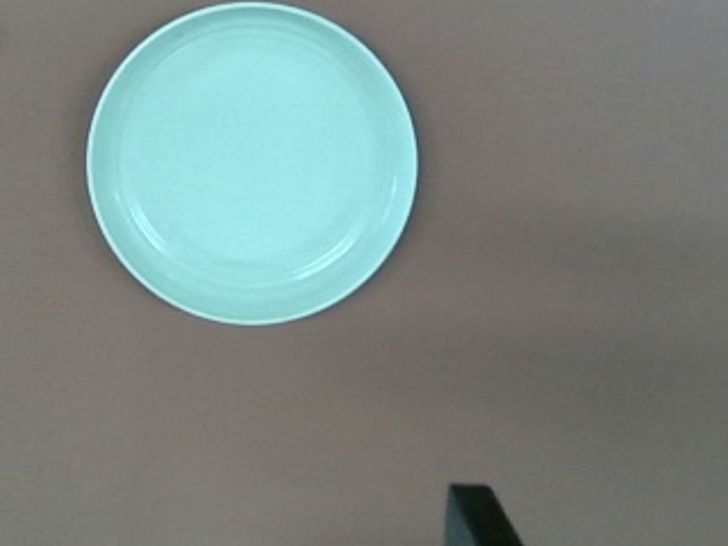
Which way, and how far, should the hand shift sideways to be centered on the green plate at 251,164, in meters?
right by 0.013
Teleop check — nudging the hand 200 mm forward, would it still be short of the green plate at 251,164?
yes
